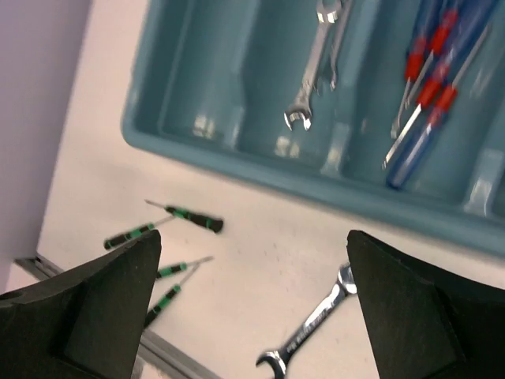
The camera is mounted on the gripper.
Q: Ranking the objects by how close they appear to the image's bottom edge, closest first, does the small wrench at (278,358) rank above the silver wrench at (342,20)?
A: Yes.
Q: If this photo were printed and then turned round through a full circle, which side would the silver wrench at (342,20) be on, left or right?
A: Right.
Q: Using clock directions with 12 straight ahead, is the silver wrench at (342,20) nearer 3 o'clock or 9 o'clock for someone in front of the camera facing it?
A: 9 o'clock.
